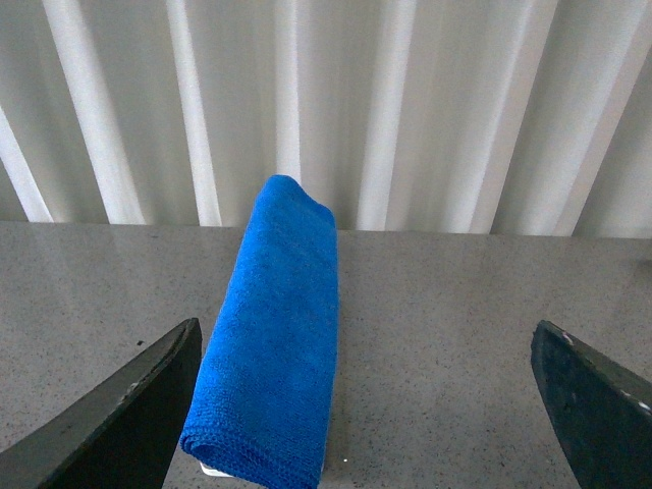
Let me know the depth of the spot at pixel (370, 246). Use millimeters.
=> 670 mm
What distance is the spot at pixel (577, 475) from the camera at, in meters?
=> 0.085 m
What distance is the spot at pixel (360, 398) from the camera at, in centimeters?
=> 40.6 cm
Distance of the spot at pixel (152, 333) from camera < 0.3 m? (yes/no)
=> No
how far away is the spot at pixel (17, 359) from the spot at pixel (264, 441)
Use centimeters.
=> 34.9 cm
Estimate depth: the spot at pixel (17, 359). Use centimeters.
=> 43.3 cm
